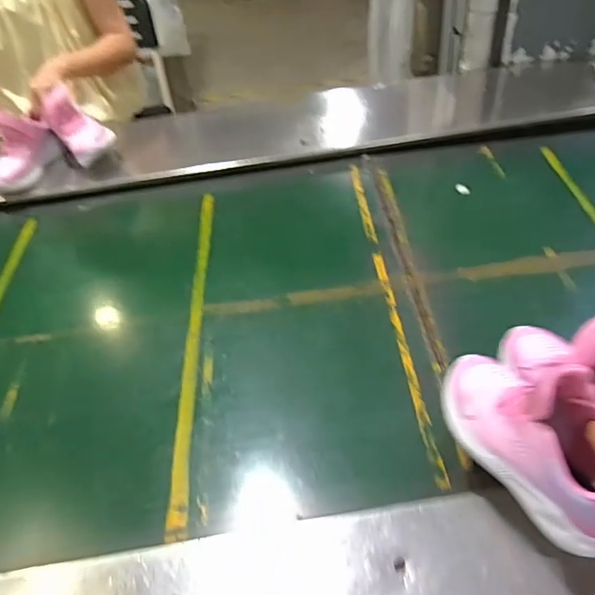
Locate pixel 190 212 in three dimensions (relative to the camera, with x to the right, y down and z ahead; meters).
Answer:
(-0.221, -0.173, 1.126)

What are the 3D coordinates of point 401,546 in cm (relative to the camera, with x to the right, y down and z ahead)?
(10.9, 26.2, 51.7)

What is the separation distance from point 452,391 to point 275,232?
0.50m

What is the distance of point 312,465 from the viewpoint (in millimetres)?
609

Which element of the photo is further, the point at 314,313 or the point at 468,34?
the point at 468,34

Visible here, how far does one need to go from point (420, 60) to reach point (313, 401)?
125.6cm

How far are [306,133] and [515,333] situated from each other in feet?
5.99

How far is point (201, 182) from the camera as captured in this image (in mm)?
1123

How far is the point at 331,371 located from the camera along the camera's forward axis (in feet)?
2.32

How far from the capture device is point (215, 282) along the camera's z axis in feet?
2.83

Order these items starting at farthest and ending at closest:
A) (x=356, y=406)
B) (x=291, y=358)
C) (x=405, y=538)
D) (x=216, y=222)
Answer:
(x=216, y=222)
(x=291, y=358)
(x=356, y=406)
(x=405, y=538)

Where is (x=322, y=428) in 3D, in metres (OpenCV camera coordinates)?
(0.033, 0.168, 0.645)

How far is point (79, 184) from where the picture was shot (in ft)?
3.47

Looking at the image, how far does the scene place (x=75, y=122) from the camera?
1.07 meters

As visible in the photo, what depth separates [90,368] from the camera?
30.20 inches

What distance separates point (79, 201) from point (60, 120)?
0.15m

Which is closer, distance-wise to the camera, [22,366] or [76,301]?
[22,366]

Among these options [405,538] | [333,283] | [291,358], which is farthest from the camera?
[333,283]

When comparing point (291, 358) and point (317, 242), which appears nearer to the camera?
point (291, 358)

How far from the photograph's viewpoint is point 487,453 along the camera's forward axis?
0.49 metres

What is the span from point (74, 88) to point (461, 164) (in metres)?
0.87

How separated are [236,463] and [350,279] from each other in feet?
1.15

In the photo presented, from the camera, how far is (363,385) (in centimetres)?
68.1
